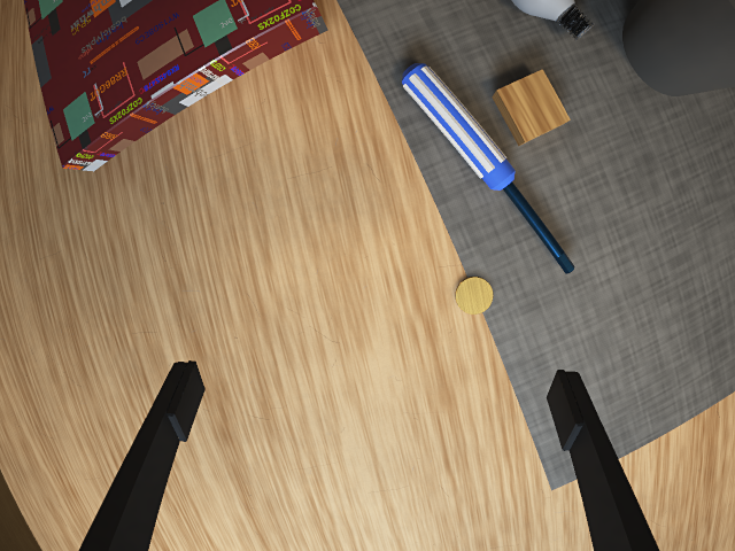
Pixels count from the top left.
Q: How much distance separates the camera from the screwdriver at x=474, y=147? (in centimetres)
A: 19.7 centimetres.
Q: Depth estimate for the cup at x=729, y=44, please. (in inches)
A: 4.5 inches.
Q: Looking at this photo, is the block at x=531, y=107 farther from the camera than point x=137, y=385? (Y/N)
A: N.
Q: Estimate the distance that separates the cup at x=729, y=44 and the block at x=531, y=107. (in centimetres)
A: 9.7 centimetres.
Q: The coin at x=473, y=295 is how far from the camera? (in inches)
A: 8.6 inches.
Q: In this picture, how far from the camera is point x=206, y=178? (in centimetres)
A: 22.8 centimetres.
